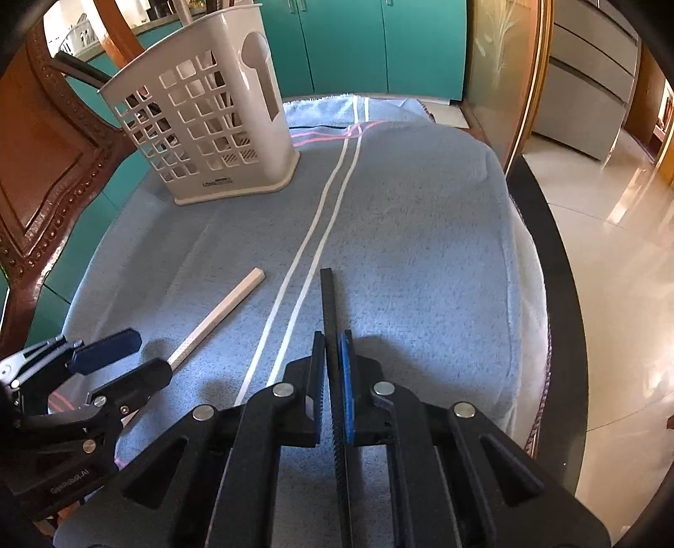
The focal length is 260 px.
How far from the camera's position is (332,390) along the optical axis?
11.5 cm

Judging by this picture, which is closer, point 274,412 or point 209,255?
point 274,412

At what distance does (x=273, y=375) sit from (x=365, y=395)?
0.066m

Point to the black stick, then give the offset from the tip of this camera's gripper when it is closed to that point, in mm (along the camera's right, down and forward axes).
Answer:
(327, 303), offset (-4, -21, 10)

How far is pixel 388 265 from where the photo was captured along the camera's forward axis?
14.8 cm

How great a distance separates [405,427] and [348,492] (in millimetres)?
63

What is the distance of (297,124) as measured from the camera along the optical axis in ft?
0.849

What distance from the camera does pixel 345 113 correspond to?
242 mm

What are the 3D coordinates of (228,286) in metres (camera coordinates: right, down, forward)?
(-0.070, 0.008, 0.164)

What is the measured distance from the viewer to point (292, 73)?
1148 mm

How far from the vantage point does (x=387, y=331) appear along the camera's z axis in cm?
12.8

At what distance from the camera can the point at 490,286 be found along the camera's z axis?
0.127 m

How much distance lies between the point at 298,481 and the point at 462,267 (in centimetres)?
14.4

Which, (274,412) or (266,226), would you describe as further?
(266,226)

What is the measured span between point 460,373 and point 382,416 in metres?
0.059

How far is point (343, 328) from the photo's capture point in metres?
0.135

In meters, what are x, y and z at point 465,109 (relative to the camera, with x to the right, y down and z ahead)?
(0.708, -0.884, 1.059)

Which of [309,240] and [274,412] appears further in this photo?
[309,240]
